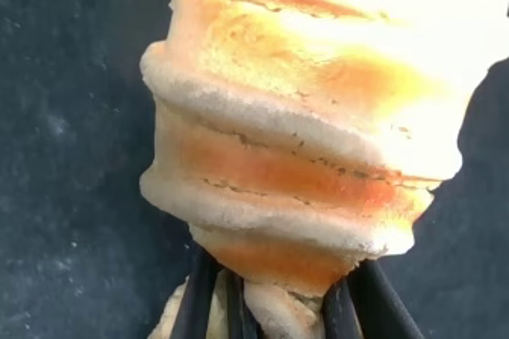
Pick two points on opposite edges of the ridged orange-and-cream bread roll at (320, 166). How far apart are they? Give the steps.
True span ≈ 5.0 cm
Edge pixels: (150, 166), (459, 166)
Apparent span = 459 - 150 = 309 px
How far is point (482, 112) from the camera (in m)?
0.19
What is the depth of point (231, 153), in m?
0.07
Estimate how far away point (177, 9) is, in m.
0.07
